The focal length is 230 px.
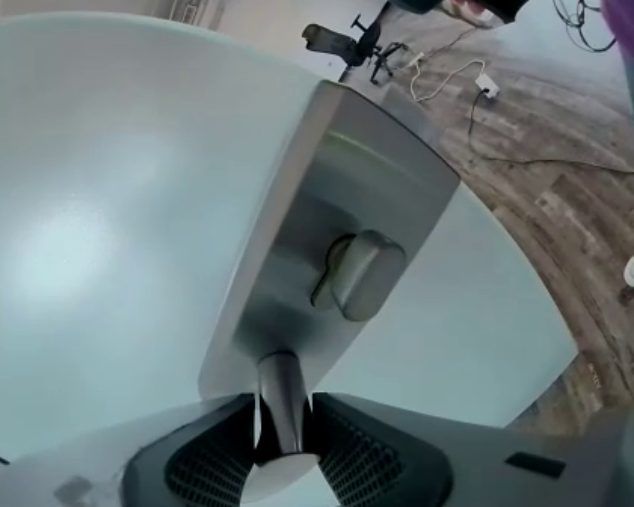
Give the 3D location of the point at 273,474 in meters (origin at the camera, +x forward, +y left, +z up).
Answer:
(0.067, 0.014, -0.091)

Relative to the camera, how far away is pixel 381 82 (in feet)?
8.527

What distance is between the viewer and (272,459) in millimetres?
65

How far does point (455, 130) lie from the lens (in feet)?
4.527

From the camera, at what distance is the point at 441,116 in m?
1.523

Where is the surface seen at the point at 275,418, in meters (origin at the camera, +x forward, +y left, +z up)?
(0.082, 0.016, -0.071)

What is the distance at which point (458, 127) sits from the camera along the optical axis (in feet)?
4.460

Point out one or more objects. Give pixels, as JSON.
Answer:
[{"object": "steel lock plate", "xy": [323, 246]}]

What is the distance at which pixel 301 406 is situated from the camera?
88 millimetres

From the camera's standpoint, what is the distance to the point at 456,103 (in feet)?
4.648

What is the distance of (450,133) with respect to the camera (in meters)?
1.409
